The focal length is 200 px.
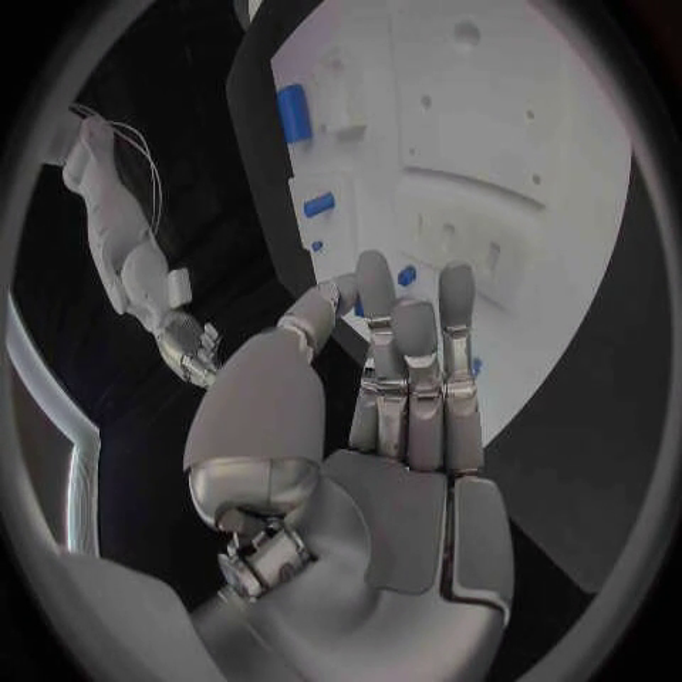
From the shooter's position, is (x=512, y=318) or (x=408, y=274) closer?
(x=512, y=318)

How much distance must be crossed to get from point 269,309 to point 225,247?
0.383 m

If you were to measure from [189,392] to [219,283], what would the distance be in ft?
1.723

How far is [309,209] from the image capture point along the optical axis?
18.3 cm

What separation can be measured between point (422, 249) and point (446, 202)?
1.55 inches

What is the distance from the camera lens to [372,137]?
133mm

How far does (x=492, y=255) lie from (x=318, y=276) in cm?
27.2

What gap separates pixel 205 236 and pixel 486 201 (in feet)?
3.912

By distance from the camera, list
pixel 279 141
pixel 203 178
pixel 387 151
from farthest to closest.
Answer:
pixel 203 178, pixel 279 141, pixel 387 151

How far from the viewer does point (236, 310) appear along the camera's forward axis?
1095mm

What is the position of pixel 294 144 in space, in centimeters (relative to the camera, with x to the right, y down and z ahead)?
(-7.2, -22.3, 21.5)

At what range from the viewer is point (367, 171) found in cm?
15.7

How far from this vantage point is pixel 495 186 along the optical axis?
0.086 metres

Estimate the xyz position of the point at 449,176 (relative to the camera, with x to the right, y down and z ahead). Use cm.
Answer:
(7.2, -9.3, 10.6)

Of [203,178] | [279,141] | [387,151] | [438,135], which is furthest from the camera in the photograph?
[203,178]

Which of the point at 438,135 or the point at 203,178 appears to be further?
the point at 203,178

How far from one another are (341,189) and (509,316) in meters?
0.182

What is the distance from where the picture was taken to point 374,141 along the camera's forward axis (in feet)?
0.441

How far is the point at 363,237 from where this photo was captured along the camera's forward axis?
205 mm

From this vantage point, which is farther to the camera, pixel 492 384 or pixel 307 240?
pixel 307 240

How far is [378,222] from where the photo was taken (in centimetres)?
17.8

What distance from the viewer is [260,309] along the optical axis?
106.9 cm

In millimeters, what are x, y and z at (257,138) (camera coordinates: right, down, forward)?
(-184, -342, 298)
